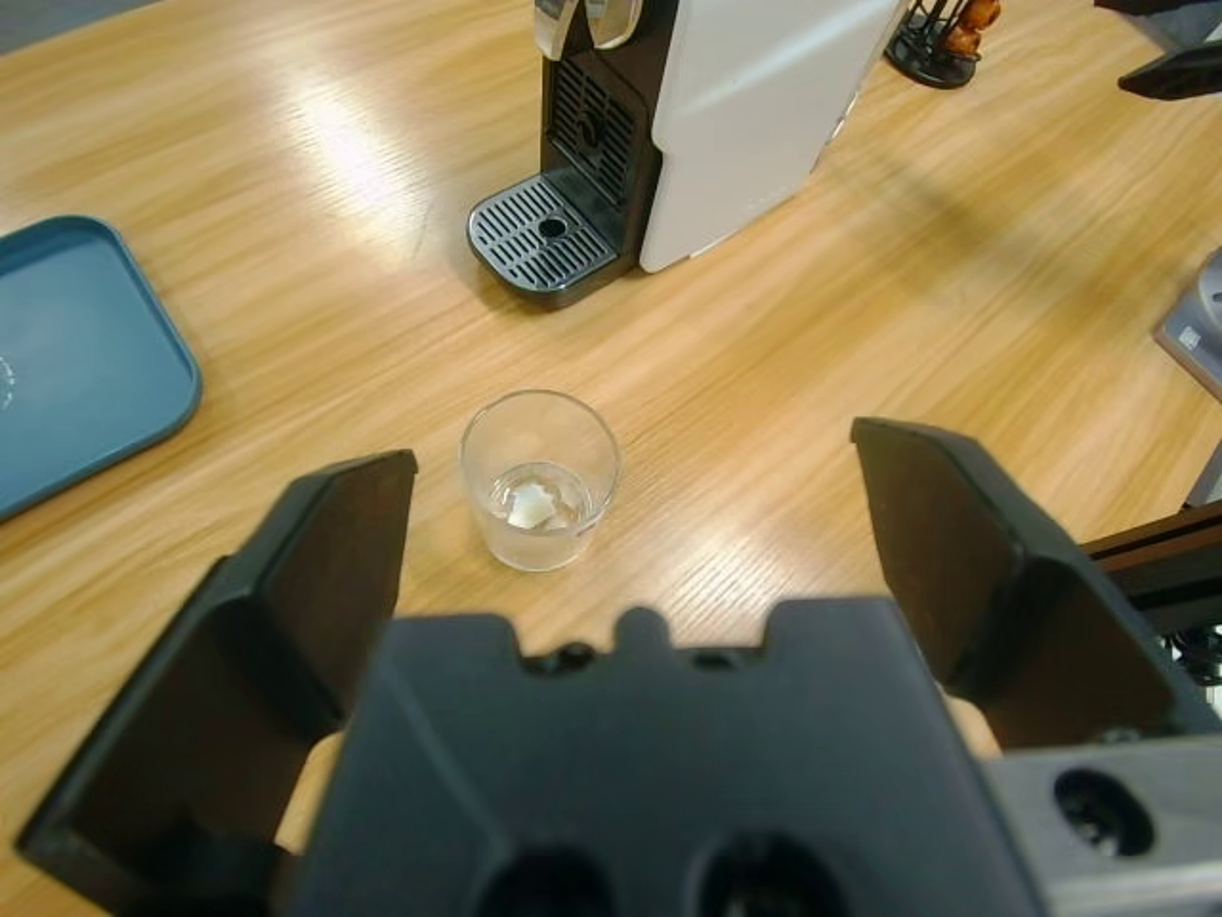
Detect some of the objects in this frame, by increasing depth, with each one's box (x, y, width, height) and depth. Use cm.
- white coffee machine: [468, 0, 435, 308]; 28.7 cm
- blue tray: [0, 216, 202, 304]; 30.6 cm
- clear glass cup: [460, 390, 162, 181]; 33.5 cm
- black wire rack: [886, 0, 94, 88]; 54.9 cm

